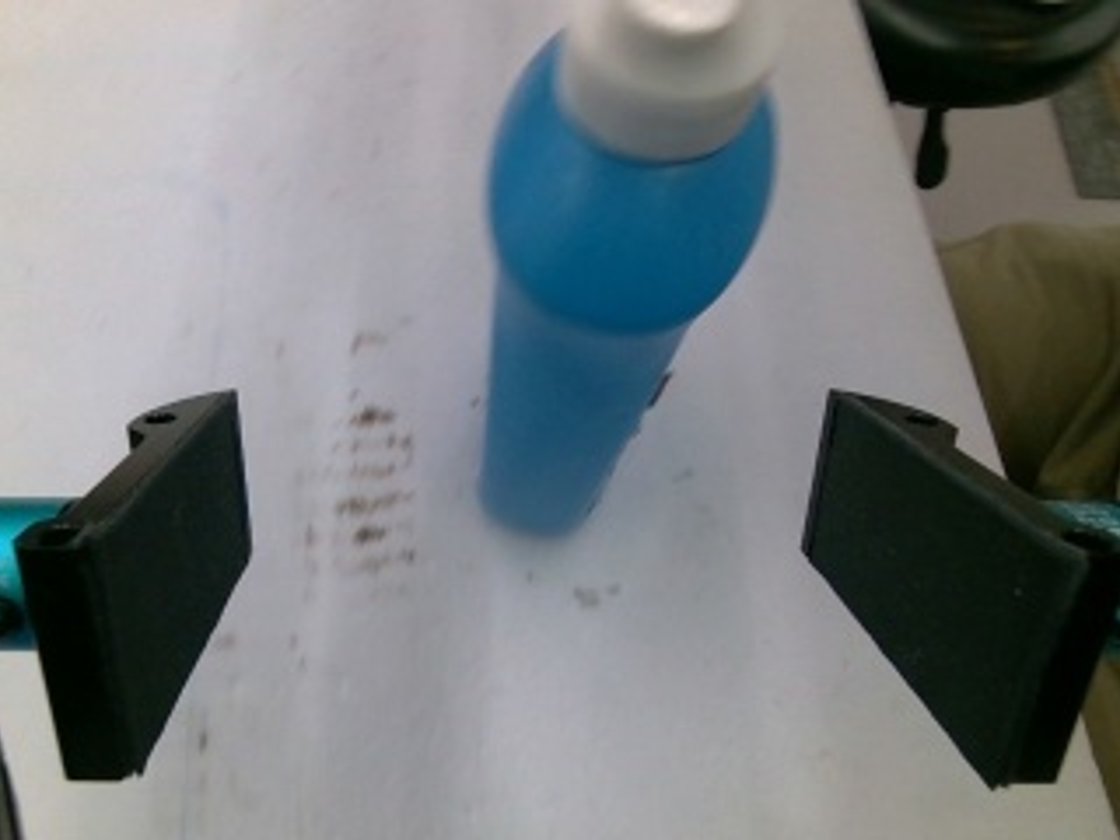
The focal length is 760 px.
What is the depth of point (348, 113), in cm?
34.6
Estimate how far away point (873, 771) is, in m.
0.246
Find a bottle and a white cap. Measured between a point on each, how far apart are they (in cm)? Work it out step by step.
Bottle: at (635, 148), depth: about 12.3 cm
White cap: at (666, 61), depth: about 11.1 cm
Offset in the image plane: about 0.9 cm
Depth offset = 12.3 - 11.1 = 1.2 cm
Total distance = sqrt(offset in the image plane^2 + depth offset^2) = sqrt(0.9^2 + 1.2^2) = 1.5 cm
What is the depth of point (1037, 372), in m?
0.430
